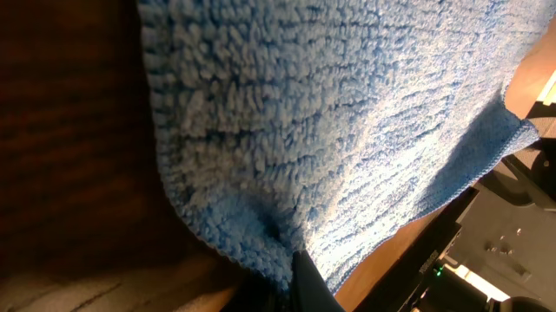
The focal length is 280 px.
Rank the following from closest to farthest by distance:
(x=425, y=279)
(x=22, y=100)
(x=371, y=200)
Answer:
1. (x=22, y=100)
2. (x=371, y=200)
3. (x=425, y=279)

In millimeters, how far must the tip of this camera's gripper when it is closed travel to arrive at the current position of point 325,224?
25

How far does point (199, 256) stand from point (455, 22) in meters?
0.123

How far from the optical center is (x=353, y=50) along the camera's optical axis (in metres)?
0.073

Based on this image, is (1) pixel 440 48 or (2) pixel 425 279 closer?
(1) pixel 440 48

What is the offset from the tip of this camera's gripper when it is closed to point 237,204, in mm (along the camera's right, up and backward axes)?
(-9, 22, 27)

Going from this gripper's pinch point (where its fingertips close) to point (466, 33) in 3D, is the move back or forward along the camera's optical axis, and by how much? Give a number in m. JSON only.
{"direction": "forward", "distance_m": 0.025}

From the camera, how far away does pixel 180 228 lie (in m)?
0.061

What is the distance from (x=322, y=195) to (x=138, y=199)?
6.0cm

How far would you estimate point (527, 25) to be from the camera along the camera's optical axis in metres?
0.184

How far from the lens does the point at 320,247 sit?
11.8cm

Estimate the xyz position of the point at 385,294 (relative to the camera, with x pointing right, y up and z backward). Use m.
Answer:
(0.111, -0.146, -0.297)

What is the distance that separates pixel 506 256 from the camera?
2566mm

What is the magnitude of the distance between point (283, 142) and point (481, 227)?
3.292 m

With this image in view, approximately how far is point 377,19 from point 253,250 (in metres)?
0.070

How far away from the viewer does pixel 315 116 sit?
0.074 m

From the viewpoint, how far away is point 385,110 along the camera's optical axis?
0.101 meters

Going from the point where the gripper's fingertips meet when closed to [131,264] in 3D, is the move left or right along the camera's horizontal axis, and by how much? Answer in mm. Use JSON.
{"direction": "left", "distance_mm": 29}

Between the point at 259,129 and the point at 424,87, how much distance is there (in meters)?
0.086

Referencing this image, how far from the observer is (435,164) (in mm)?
184

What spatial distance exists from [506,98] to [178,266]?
32.1 cm

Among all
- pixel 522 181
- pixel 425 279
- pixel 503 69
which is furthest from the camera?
pixel 425 279

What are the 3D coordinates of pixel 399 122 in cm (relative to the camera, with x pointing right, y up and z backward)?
(4.8, 1.4, -11.4)

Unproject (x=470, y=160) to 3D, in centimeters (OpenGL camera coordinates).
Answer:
(14.1, -0.3, -20.8)

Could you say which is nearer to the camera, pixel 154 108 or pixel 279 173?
pixel 154 108

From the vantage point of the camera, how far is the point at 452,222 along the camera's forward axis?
1.253 ft

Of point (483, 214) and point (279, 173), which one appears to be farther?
point (483, 214)
